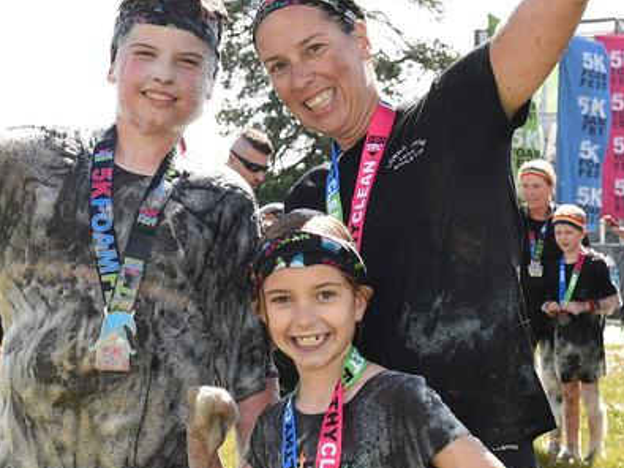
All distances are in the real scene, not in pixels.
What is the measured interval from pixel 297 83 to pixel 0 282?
3.24ft

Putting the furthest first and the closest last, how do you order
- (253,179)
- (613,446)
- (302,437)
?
(613,446), (253,179), (302,437)

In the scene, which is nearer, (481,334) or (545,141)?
(481,334)

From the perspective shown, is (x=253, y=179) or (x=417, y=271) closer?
(x=417, y=271)

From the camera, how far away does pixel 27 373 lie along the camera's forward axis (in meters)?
2.83

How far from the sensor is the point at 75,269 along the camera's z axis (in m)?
2.86

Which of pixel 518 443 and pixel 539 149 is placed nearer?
pixel 518 443

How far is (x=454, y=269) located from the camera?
8.76ft

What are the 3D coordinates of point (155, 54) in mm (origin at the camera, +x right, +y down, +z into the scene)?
(-431, -494, 2991)

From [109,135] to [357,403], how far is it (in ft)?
3.43

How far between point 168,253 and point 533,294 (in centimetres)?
631

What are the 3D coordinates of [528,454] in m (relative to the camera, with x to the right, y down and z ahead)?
(0.54, 0.55, 2.75)

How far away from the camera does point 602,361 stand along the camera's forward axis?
8825 millimetres

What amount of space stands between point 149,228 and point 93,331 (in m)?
0.31

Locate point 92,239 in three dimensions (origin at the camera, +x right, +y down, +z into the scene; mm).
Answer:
(-581, 14, 2858)

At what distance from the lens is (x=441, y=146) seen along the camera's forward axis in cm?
270

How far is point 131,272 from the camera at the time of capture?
283cm

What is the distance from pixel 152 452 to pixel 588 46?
20200 millimetres

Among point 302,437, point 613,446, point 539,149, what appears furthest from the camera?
point 539,149

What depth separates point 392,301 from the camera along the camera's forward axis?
107 inches

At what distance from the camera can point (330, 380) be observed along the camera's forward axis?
2708 millimetres

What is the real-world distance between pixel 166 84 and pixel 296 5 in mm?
415

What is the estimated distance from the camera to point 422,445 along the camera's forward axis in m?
2.49
